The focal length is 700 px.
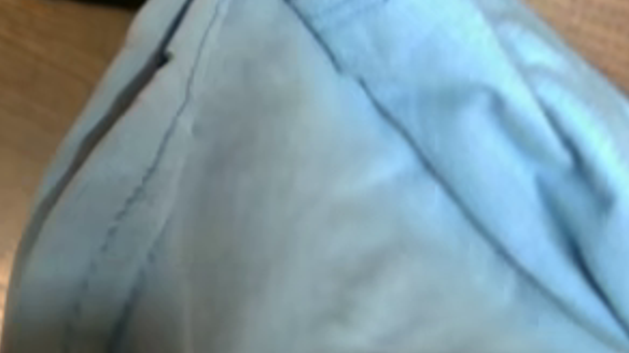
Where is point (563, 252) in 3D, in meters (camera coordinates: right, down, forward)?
(0.099, 0.032, 0.303)

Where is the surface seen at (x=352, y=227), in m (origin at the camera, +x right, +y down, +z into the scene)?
(0.013, 0.020, 0.276)

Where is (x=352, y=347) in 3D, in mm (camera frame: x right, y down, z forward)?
(14, 66, 272)

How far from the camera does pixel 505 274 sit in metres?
0.301

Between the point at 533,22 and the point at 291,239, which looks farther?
the point at 533,22

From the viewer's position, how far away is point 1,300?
0.295 m

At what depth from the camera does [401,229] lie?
28.5cm

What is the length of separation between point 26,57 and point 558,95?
20.6 cm

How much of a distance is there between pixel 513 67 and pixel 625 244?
87 mm

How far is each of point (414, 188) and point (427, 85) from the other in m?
0.040

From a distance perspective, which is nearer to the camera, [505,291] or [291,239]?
[291,239]

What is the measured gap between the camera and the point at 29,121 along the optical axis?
0.907ft

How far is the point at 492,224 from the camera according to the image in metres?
0.295

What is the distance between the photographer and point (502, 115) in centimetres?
28.2

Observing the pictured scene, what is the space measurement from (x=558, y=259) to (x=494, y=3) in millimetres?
106

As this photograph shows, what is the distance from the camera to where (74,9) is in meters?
0.269

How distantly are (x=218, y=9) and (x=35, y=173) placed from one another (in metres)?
0.105

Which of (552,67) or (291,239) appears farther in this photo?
(552,67)

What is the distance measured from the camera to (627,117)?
30.5 centimetres

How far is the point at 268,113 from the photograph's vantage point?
0.262 metres
